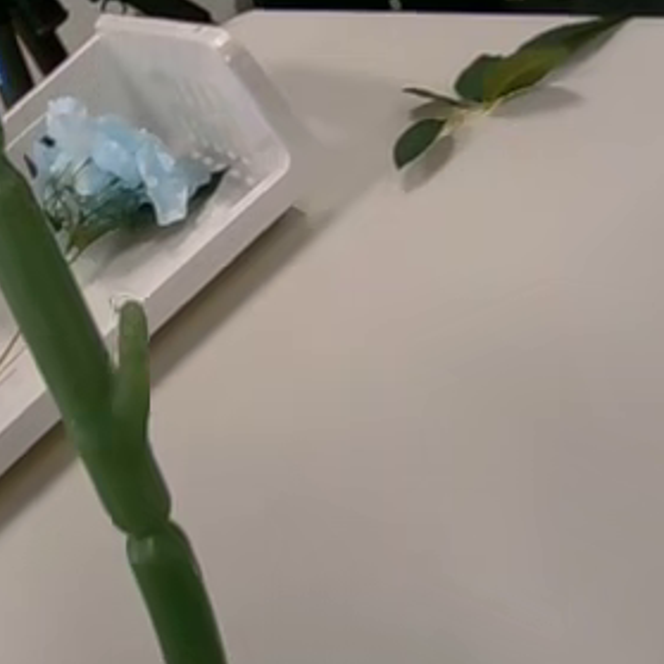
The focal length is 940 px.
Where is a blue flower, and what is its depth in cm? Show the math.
Position in the image: (120, 177)
Opposite edges: (85, 248), (141, 129)
Apparent span = sqrt((141 - 85)^2 + (248 - 129)^2) = 132 px
Physical span: about 9.6 cm
Distance from the camera = focal length * physical span / apparent span = 940 * 9.6 / 132 = 68.4 cm
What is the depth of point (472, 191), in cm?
49.2
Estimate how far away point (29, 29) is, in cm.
102.2
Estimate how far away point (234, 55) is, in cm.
53.6
